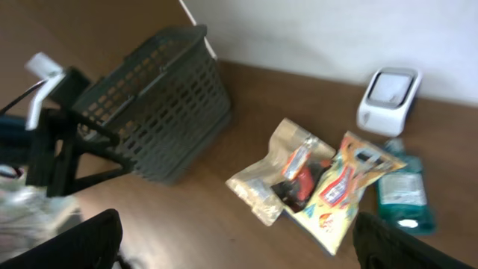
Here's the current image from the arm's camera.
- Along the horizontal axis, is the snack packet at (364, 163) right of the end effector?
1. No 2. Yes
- 2
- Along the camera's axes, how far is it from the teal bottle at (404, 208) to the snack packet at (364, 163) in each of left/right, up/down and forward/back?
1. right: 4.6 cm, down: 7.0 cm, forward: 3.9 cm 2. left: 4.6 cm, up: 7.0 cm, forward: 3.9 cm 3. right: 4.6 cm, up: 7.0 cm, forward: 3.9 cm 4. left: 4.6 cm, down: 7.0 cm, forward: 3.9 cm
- 2
